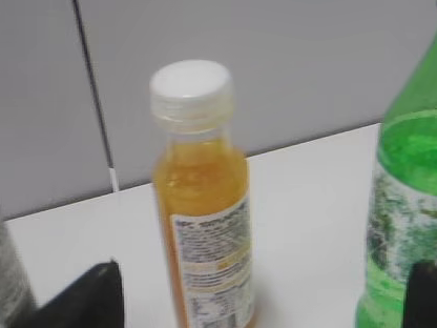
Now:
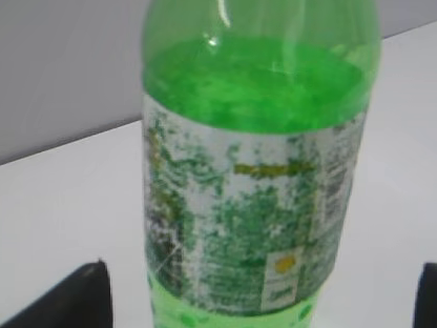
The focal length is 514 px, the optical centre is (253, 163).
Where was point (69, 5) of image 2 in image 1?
[313, 62]
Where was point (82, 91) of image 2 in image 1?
[313, 121]
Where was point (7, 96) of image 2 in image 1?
[264, 124]
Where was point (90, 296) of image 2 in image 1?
on the gripper
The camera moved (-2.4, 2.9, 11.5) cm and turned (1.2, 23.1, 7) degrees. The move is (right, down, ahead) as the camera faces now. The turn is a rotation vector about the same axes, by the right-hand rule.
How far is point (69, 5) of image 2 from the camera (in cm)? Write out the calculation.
Same point in image 1: (313, 62)
Lens distortion: small
With the camera's turn undone = (313, 62) rotated by (-1.2, -23.1, -7) degrees = (89, 76)
Disparity in y = 76 − 5 = 71 px
Pixels from centre = 76 − 163 = -87 px
Depth = (focal length × move down − pixels from centre × move ahead) ÷ disparity = (514 × 2.9 − (-87) × 11.5) ÷ 71 = (1490.6 − (-1000.5)) ÷ 71 = 2491.1 ÷ 71 = 35.1 cm
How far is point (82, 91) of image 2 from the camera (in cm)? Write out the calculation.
Same point in image 1: (313, 121)
Lens distortion: small
With the camera's turn undone = (313, 121) rotated by (-1.2, -23.1, -7) degrees = (97, 136)
Disparity in y = 136 − 91 = 45 px
Pixels from centre = 136 − 163 = -27 px
Depth = (focal length × move down − pixels from centre × move ahead) ÷ disparity = (514 × 2.9 − (-27) × 11.5) ÷ 45 = (1490.6 − (-310.5)) ÷ 45 = 1801.1 ÷ 45 = 40.0 cm
